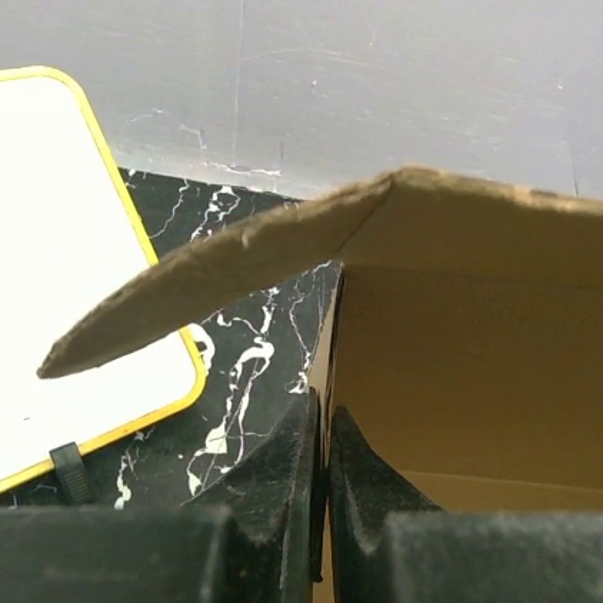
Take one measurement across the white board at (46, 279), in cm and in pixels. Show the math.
Physical span ≈ 22.4 cm
Opposite edges: (46, 67), (46, 470)
Span in pixels = 470 - 67 = 403 px
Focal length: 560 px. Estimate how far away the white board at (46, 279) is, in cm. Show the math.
Depth = focal length · physical span / span in pixels = 560 · 22.4 / 403 = 31.1 cm
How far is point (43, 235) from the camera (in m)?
0.304
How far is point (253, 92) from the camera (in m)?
0.462
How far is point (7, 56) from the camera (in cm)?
45.7
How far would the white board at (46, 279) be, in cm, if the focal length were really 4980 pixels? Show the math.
Depth = focal length · physical span / span in pixels = 4980 · 22.4 / 403 = 276.8 cm
